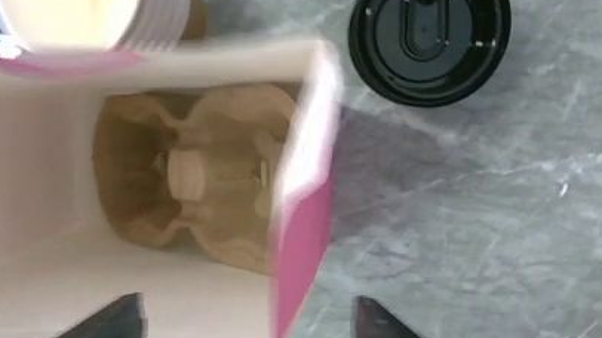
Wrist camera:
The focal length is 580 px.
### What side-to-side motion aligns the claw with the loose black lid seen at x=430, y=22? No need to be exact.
right 10 centimetres

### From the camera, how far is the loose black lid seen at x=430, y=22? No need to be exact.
35 centimetres

